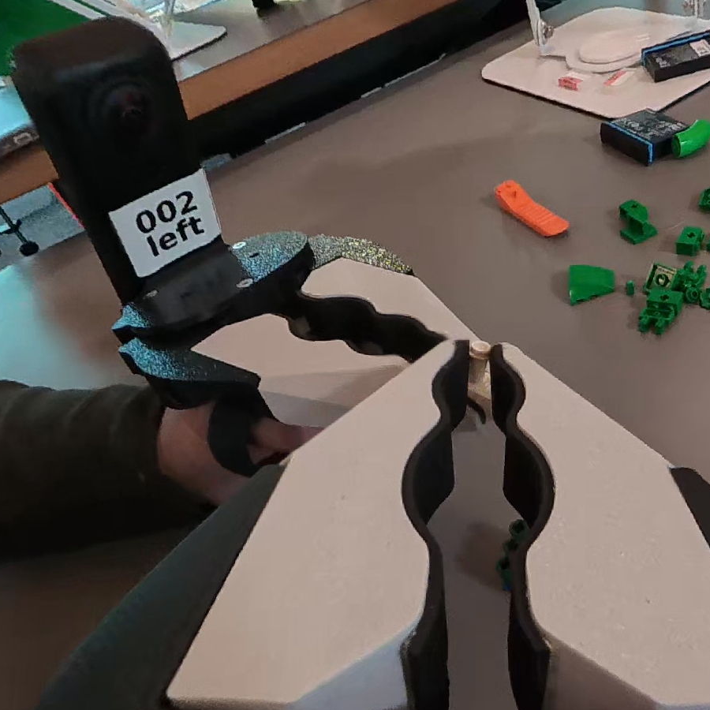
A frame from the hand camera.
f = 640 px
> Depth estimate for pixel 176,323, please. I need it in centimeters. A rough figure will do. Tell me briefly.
Seen from the camera, pixel 176,323 lies at a depth of 23 centimeters.
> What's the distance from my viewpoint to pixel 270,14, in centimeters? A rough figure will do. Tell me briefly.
The camera is separated from pixel 270,14 by 74 centimeters.
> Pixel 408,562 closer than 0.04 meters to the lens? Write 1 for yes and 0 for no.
0
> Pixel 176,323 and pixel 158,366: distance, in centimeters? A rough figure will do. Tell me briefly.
Pixel 176,323 and pixel 158,366 sit about 2 centimeters from each other.
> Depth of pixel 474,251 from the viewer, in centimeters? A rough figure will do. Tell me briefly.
Along the camera's viewing axis, pixel 474,251 is 41 centimeters out.
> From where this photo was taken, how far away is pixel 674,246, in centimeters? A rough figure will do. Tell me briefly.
From the viewpoint of this photo, pixel 674,246 is 34 centimeters away.
